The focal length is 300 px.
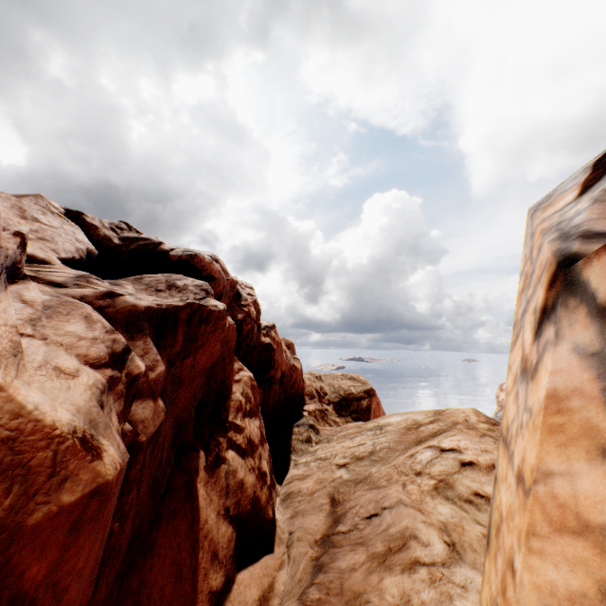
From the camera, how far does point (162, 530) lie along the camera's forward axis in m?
6.27

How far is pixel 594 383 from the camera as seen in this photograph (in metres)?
3.03

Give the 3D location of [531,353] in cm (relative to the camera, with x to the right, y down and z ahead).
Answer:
(362, 80, 480)

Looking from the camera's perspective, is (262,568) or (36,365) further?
(262,568)

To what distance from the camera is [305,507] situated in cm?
1123

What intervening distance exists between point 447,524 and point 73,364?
8274mm

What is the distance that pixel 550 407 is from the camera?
337cm

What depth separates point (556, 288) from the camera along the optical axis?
4.19m

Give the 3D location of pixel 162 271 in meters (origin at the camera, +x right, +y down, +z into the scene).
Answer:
(-5.94, -1.34, 12.80)

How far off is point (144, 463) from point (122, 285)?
6.08 m

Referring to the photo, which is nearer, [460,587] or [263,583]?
[460,587]

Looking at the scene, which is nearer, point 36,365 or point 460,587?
point 36,365

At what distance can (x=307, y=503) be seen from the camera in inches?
450

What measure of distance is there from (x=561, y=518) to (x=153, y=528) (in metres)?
6.87

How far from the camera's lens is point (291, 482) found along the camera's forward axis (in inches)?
525

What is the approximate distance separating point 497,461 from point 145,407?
22.5 ft

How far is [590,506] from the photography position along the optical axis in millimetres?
2619

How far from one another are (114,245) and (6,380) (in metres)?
12.2

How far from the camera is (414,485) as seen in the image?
9438 mm

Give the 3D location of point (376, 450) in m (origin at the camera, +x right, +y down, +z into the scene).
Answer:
(3.19, 6.39, 13.16)

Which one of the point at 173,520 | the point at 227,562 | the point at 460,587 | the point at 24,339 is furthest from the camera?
the point at 227,562

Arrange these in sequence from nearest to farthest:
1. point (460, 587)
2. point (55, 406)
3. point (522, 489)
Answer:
point (55, 406), point (522, 489), point (460, 587)

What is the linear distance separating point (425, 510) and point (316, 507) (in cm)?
461
